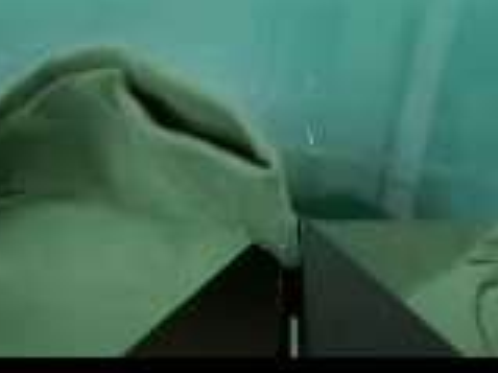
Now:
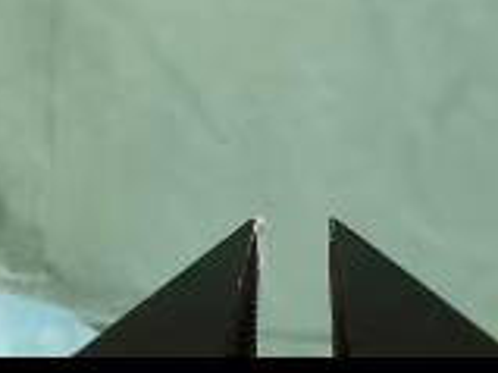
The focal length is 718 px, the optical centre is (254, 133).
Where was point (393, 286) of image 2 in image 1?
on the gripper
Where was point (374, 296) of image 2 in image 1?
on the gripper
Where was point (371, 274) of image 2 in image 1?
on the gripper
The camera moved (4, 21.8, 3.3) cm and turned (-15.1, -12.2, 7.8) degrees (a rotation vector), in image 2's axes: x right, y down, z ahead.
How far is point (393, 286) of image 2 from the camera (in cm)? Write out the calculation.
Same point in image 1: it moves with the camera, so can't triangulate
Depth ≈ 12.6 cm
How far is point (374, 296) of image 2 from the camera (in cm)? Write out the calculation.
Same point in image 1: it moves with the camera, so can't triangulate
Depth ≈ 12.3 cm
